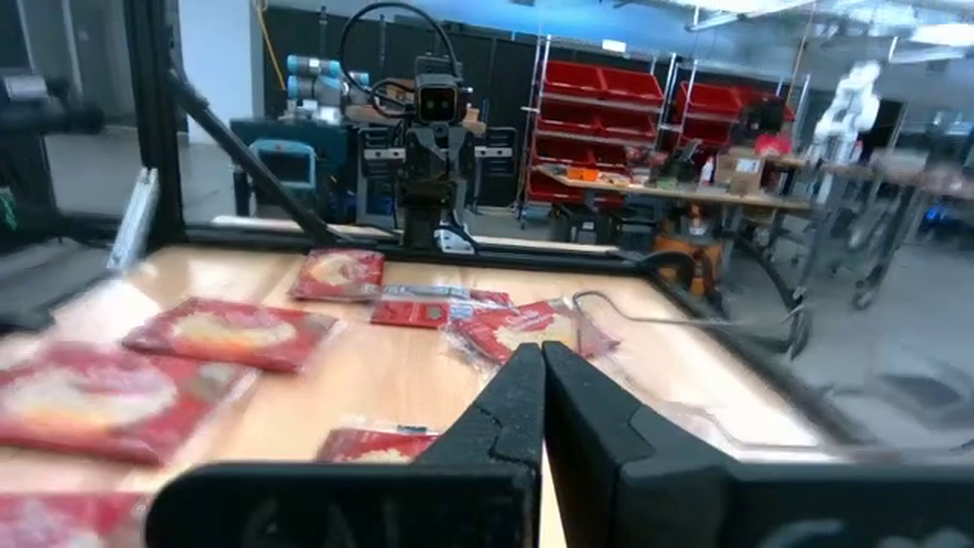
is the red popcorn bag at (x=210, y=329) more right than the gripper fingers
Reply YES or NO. NO.
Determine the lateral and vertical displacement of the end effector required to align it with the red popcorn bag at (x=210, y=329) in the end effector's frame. 26.7 cm to the left and 14.9 cm down.
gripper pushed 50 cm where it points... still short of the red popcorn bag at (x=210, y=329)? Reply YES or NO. NO.
